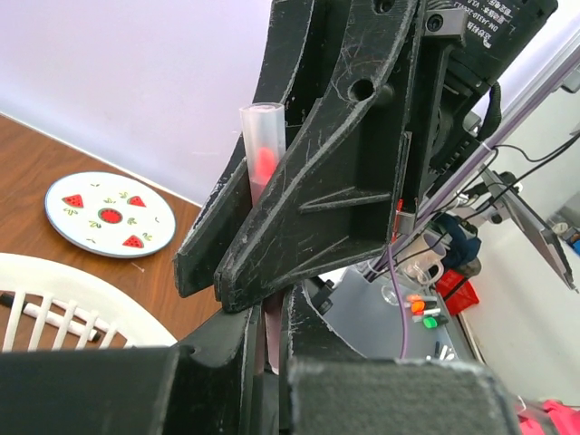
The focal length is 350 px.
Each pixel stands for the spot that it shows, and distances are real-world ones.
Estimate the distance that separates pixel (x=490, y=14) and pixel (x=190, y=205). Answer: The Euclidean distance from pixel (x=490, y=14) to pixel (x=190, y=205) measures 67.1 centimeters.
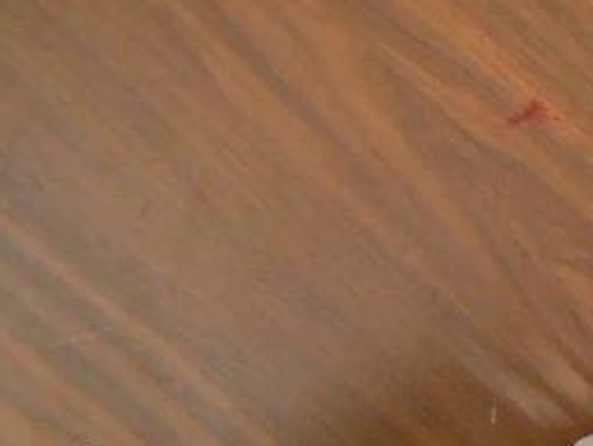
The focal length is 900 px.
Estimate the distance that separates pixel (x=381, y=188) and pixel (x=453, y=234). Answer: The Euclidean distance from pixel (x=381, y=188) to pixel (x=453, y=234) measures 3.4 centimeters.
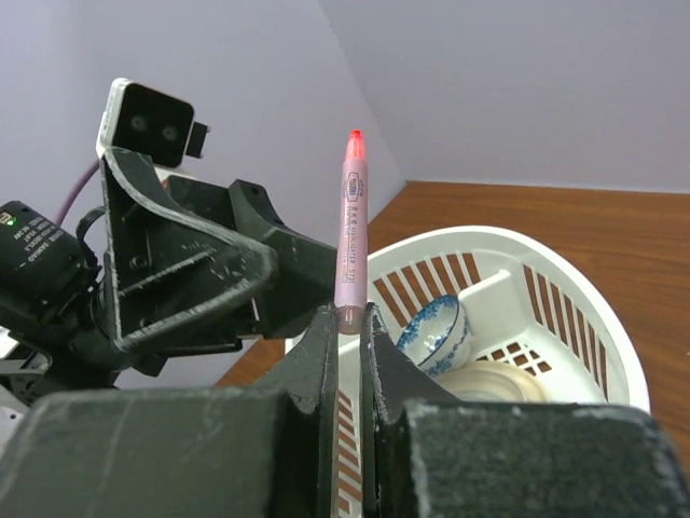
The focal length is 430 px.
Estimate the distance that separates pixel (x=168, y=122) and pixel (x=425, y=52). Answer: The Euclidean distance from pixel (x=168, y=122) to pixel (x=425, y=52) measures 63.3 centimeters.
